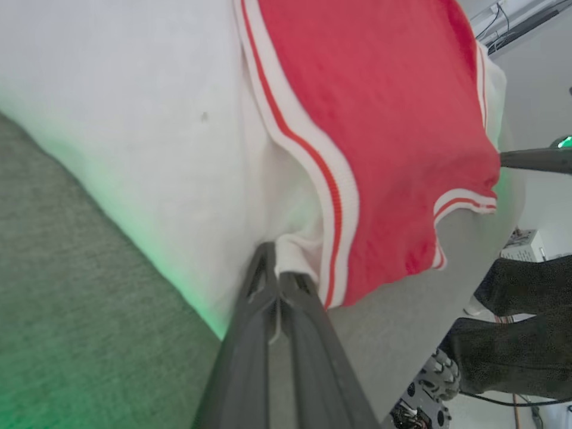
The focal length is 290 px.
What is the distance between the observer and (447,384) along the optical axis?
1.854 ft

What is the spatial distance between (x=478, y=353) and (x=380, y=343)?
0.596m

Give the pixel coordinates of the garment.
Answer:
[392, 119]

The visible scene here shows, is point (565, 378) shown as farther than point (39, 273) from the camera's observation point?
Yes

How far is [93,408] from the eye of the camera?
77mm

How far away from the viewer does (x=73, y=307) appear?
7.7 centimetres

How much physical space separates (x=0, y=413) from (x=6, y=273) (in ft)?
0.110

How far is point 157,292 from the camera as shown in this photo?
0.303 ft

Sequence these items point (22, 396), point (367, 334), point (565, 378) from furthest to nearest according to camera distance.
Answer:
point (565, 378) > point (367, 334) > point (22, 396)

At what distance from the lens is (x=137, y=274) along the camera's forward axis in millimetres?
90

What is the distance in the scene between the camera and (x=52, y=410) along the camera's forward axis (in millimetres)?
71

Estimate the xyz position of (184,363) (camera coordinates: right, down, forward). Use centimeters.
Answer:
(-3.3, 4.8, 9.4)

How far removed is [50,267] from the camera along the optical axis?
7.5 centimetres

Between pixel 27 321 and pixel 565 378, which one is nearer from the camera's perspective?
pixel 27 321

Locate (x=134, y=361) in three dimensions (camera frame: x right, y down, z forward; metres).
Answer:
(-0.045, 0.043, 0.085)

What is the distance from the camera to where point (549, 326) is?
538 mm

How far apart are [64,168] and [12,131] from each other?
15mm

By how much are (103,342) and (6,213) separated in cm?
4.3
